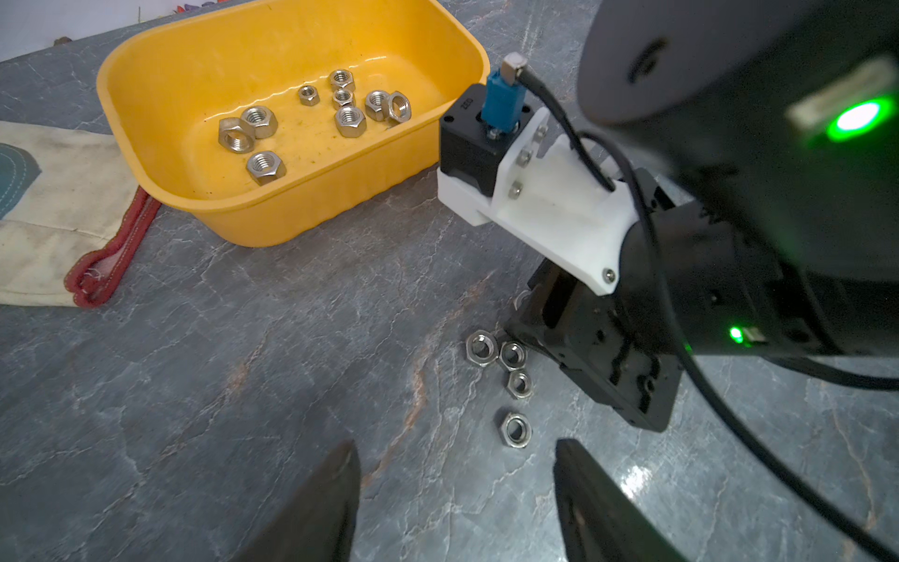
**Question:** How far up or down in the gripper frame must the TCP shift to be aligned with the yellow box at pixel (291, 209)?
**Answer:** 1.3 in up

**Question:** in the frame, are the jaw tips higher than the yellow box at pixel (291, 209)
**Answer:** No

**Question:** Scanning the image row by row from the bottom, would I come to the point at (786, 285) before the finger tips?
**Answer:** No

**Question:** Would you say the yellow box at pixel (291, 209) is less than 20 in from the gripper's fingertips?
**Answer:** Yes

